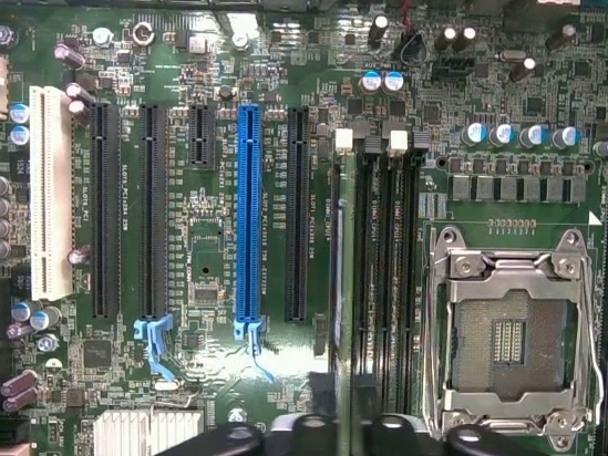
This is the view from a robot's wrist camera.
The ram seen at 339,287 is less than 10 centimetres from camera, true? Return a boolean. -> False
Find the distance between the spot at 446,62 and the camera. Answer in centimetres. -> 18.2 centimetres.
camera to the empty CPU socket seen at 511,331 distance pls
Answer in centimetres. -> 19.2 centimetres.
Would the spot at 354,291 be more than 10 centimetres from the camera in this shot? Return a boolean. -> True
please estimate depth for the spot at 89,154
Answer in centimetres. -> 19.2 centimetres.
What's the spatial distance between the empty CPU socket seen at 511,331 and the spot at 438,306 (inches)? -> 1.4 inches.
